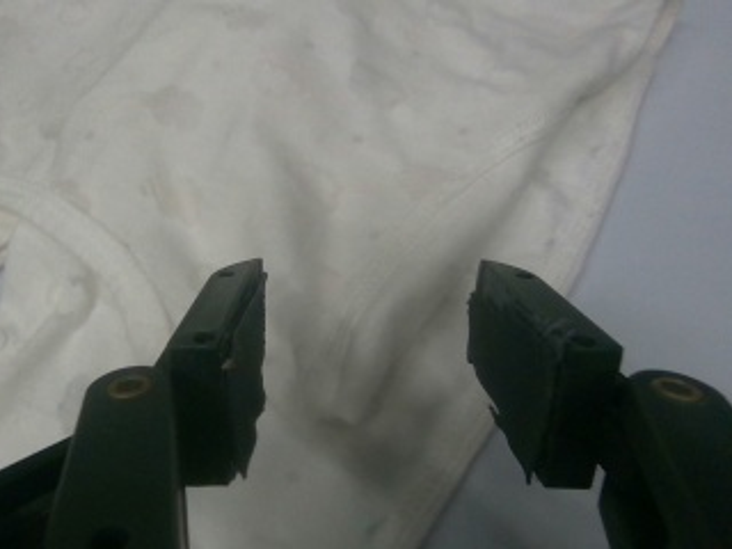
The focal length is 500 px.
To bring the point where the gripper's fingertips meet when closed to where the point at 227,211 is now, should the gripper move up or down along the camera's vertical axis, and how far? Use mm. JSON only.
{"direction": "up", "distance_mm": 25}

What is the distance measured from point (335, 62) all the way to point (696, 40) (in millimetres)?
125

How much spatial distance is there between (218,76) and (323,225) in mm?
64

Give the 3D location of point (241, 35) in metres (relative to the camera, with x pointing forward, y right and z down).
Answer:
(0.166, -0.043, -0.082)

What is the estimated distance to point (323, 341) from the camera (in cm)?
12.6

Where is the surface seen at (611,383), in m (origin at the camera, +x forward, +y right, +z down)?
(0.070, 0.033, 0.015)

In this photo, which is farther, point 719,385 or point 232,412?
point 719,385

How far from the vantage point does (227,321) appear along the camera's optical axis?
0.247ft

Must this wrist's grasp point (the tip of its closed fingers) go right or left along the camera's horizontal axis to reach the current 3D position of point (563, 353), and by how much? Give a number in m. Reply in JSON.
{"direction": "right", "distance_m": 0.028}

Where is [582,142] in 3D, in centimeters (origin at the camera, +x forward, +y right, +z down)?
(15.8, 6.6, -4.0)

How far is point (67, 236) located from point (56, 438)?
0.203 ft

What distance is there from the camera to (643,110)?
16.5cm

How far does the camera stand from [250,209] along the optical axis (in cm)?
14.2

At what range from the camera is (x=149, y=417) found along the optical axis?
0.190 ft

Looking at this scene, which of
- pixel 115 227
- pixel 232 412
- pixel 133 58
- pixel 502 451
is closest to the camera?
pixel 232 412

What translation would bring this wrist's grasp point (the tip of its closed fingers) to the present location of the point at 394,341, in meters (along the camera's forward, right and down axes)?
(0.014, 0.009, 0.011)

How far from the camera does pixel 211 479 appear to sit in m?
0.073

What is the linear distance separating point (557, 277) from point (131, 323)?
0.371 feet

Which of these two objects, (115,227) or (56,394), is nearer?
(56,394)

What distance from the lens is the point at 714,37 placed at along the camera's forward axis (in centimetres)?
18.2

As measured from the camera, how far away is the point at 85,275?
0.136m

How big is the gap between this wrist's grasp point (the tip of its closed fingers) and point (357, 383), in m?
0.022

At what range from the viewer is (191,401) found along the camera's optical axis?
0.069 metres

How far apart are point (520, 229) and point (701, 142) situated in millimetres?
66

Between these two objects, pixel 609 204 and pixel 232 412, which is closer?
pixel 232 412

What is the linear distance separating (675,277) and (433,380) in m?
0.069

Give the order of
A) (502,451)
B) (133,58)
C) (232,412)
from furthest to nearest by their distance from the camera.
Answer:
(133,58)
(502,451)
(232,412)
